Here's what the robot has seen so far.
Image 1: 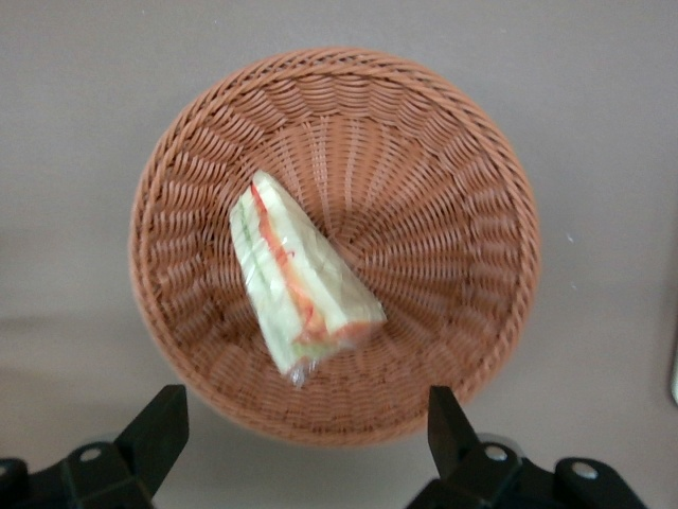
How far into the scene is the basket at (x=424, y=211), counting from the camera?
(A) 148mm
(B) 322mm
(B) 322mm
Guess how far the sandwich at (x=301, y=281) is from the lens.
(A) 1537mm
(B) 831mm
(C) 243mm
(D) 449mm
(C) 243mm
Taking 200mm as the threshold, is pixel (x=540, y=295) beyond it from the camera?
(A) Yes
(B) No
(A) Yes
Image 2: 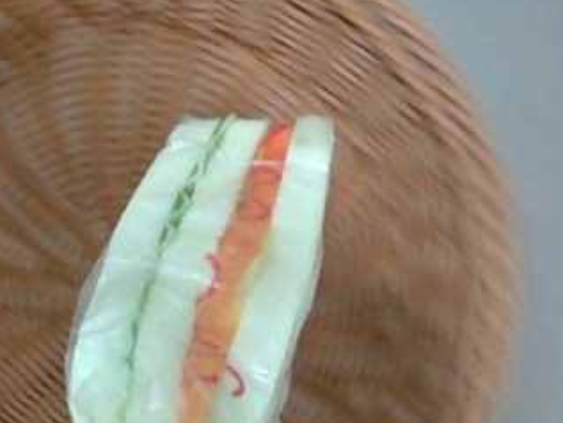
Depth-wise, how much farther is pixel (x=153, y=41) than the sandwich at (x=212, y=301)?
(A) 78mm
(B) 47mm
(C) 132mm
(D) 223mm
(C) 132mm
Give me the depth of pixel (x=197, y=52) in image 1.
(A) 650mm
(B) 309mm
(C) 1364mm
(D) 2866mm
(B) 309mm
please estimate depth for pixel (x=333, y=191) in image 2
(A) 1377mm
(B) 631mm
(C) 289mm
(C) 289mm
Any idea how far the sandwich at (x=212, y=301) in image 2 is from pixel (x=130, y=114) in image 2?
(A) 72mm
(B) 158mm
(B) 158mm
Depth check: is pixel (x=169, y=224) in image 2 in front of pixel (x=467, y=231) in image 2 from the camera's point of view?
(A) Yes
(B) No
(A) Yes
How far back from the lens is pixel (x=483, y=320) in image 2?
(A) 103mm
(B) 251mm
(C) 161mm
(B) 251mm
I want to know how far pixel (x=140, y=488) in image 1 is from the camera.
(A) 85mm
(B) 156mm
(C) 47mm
(A) 85mm
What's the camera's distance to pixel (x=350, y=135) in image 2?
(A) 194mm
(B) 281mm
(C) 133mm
(B) 281mm
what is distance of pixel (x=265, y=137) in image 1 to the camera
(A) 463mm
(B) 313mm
(B) 313mm
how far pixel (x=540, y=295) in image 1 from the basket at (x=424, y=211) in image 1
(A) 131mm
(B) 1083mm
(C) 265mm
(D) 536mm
(A) 131mm
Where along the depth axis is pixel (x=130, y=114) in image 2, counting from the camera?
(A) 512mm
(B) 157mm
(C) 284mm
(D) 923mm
(C) 284mm
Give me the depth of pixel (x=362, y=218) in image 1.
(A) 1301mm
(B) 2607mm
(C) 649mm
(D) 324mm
(D) 324mm
